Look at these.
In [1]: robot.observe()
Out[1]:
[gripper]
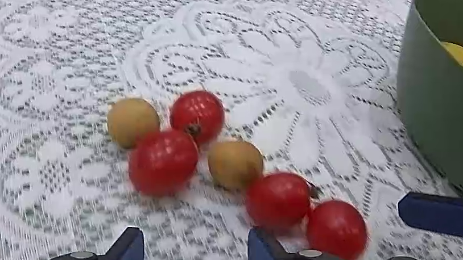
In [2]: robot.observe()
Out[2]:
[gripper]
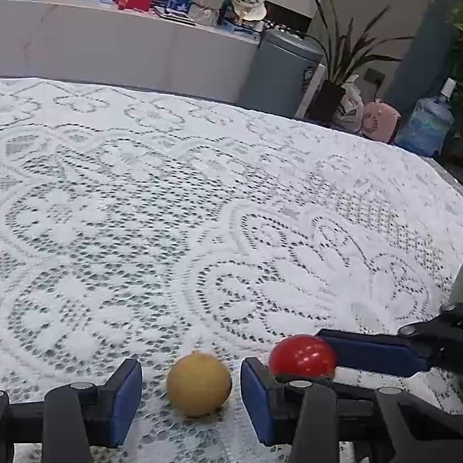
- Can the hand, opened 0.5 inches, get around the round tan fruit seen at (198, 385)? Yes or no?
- No
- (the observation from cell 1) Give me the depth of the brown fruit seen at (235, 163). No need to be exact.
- Maybe 8 inches.
